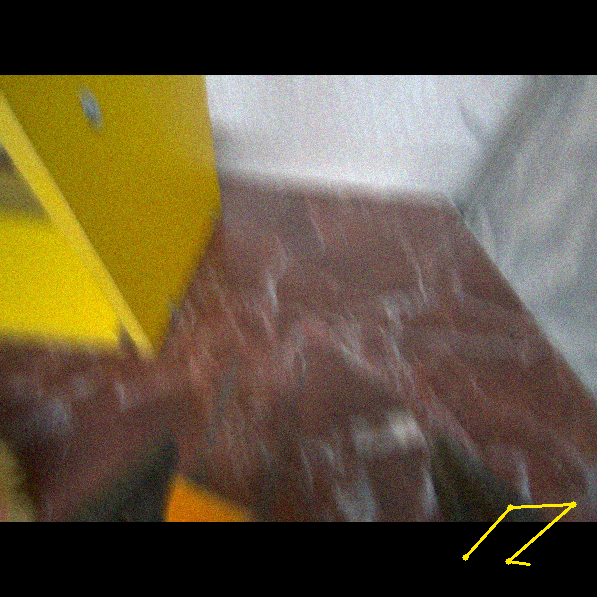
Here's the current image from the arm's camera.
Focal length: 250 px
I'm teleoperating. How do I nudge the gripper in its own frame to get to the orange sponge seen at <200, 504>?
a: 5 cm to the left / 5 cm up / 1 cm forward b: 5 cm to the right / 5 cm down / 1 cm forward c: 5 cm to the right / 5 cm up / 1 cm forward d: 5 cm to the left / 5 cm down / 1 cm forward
d: 5 cm to the left / 5 cm down / 1 cm forward
